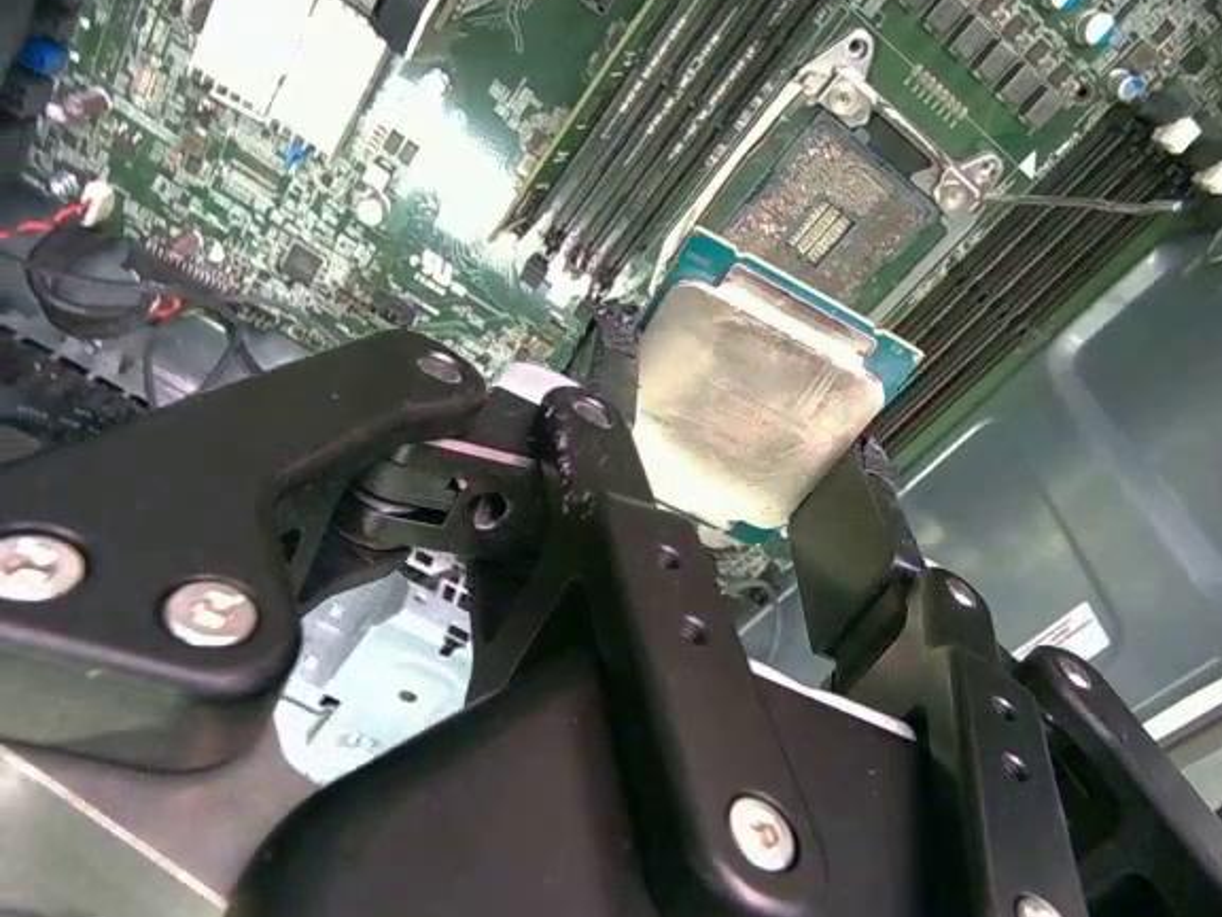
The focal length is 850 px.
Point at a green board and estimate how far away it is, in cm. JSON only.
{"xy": [457, 145], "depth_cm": 25.9}
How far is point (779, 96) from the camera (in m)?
0.248
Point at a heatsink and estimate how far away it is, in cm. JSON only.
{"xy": [278, 54], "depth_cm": 23.8}
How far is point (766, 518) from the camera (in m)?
0.156
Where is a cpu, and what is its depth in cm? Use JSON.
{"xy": [754, 402], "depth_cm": 14.3}
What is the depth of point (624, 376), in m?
0.132
